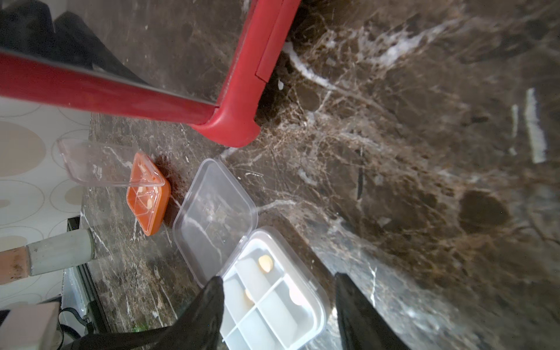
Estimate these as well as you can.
Looking at this photo, would you say the orange pillbox at <148, 197> is nearer to the camera than the surface at <336, 251>?
No.
Tell me how far into the scene the red toaster at <239, 90> sits, measured from the camera.
The red toaster at <239, 90> has a depth from the camera of 106 mm.
depth from camera for the surface at <442, 38>
The estimated depth of the surface at <442, 38> from the camera is 87 mm.
Checking: how far is the surface at <456, 322> from my camera right now?
Along the camera's viewing axis, the surface at <456, 322> is 89 mm out.
which is deeper the surface at <303, 264> or the surface at <162, 319>
When the surface at <303, 264> and the surface at <162, 319> are compared by camera distance, the farther is the surface at <162, 319>.
From this vantage point, how far off is the surface at <463, 35>?
From the lens, the surface at <463, 35> is about 83 mm away.
